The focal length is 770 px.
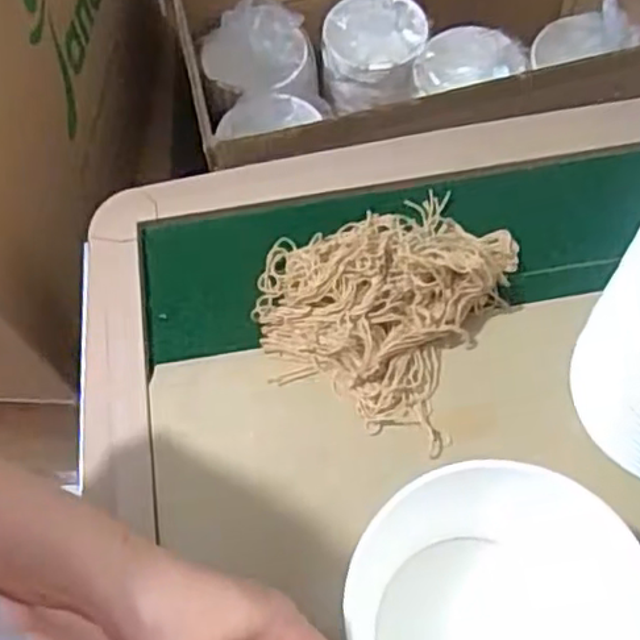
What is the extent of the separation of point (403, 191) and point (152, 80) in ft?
1.88

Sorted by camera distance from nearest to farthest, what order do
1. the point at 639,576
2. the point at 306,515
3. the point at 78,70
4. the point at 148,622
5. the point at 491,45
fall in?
the point at 148,622 < the point at 639,576 < the point at 306,515 < the point at 78,70 < the point at 491,45

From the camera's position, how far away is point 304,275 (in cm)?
61.2

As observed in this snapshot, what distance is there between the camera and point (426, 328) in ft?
1.97

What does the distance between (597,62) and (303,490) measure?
604 mm

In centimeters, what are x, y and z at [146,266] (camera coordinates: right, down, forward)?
(-15.1, -4.7, 67.8)

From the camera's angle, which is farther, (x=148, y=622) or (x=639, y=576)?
(x=639, y=576)

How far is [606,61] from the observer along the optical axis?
0.87m

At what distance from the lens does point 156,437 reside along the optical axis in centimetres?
60.6

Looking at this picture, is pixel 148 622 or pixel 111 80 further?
pixel 111 80

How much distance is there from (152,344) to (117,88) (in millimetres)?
468

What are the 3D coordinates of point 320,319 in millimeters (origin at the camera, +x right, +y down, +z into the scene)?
(1, 0, 605)

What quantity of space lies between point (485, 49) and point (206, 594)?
1027 millimetres

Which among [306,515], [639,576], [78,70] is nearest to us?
[639,576]

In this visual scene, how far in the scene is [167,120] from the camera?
1136 mm

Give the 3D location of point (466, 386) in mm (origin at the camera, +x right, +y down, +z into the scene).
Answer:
(117, 53, 613)

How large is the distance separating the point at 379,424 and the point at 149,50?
2.559ft

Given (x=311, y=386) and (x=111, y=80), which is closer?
(x=311, y=386)

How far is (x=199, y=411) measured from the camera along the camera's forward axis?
61.2 cm

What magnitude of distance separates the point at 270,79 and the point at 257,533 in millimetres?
808

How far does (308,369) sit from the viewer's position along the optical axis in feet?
2.02

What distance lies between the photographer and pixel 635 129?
700 millimetres

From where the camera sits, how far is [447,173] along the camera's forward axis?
0.70m
